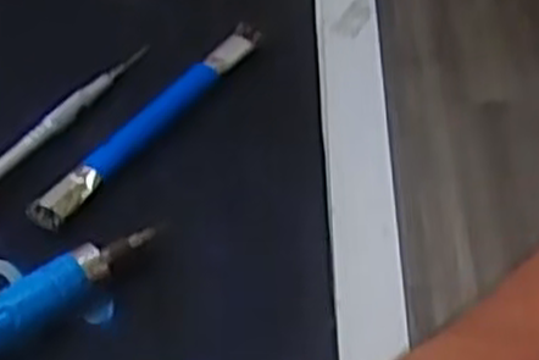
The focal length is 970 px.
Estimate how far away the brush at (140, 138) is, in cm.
40.7
